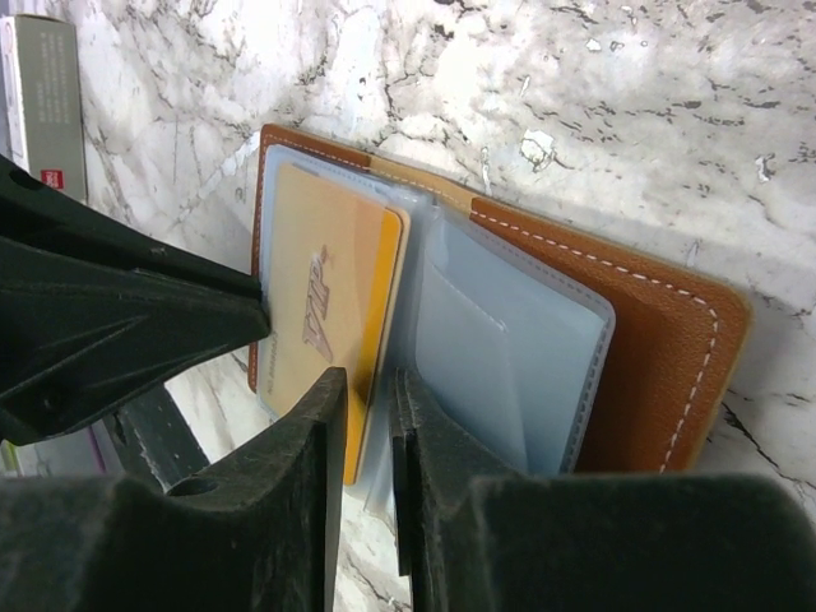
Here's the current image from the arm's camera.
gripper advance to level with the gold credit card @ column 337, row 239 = 0.029 metres
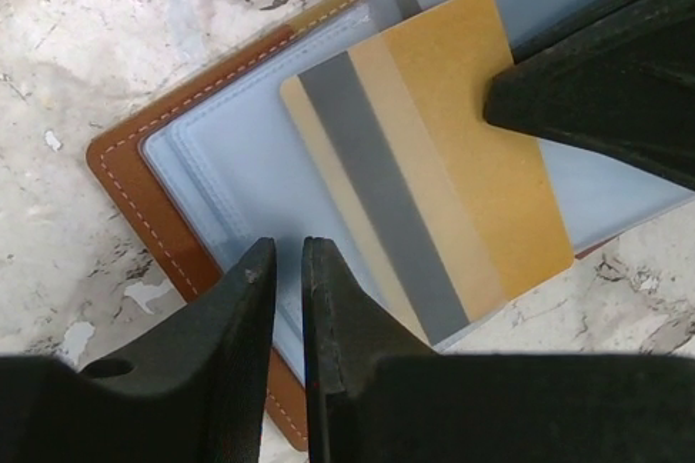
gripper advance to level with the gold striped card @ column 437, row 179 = 0.019 metres
